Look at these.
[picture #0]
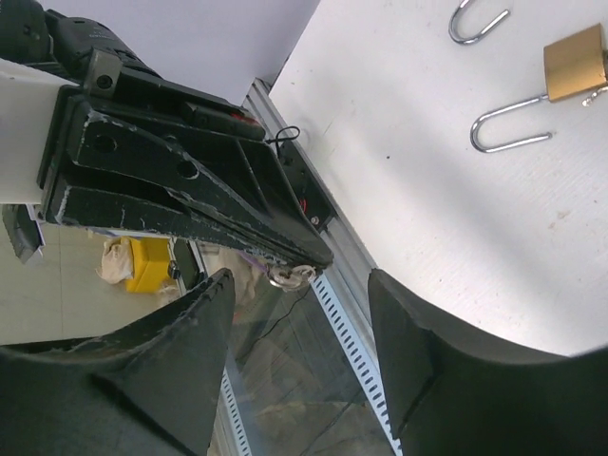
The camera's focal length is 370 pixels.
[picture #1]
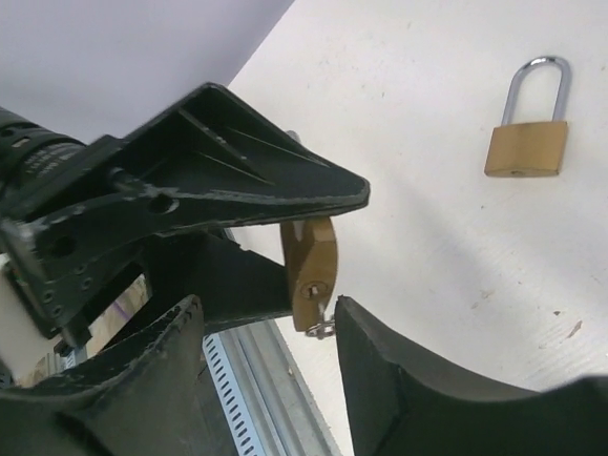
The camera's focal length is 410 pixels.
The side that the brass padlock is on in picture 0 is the right.
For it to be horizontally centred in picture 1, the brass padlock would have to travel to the left.
